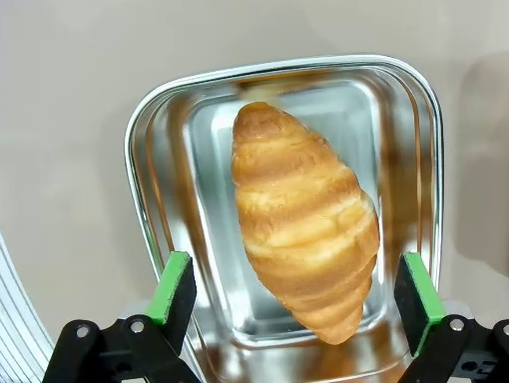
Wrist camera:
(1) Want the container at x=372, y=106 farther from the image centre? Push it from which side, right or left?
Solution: Left.
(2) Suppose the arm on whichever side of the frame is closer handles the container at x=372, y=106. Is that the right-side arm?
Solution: Yes.
